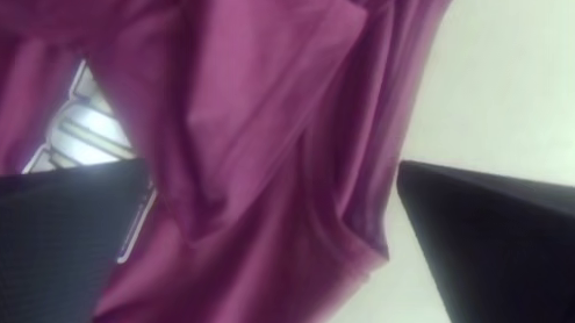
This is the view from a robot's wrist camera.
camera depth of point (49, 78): 23.2 cm.
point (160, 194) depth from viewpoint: 21.6 cm.
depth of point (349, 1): 20.9 cm.
